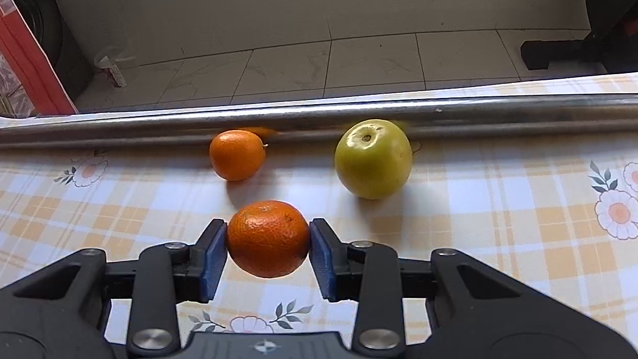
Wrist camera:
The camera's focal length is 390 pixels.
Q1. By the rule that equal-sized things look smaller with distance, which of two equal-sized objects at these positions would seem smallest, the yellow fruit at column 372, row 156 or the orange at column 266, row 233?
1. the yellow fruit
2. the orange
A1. 1.

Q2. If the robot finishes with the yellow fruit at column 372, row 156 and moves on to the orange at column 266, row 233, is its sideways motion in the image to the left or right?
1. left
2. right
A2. 1.

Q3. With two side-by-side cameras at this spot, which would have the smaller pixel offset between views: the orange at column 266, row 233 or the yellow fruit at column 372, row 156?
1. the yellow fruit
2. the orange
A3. 1.

